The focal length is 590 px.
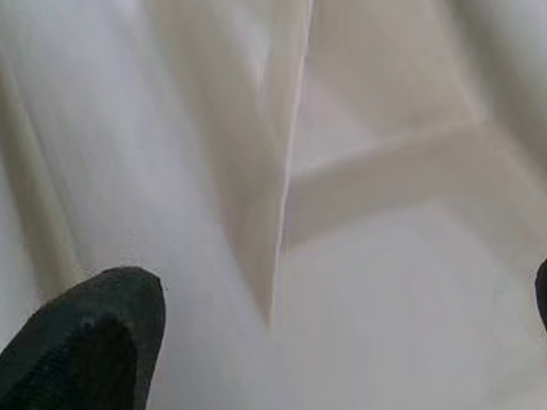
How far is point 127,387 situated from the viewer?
3.40 inches

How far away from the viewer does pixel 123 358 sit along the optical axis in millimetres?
84

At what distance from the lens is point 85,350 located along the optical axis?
7.4 cm

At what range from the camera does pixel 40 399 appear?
0.214 feet
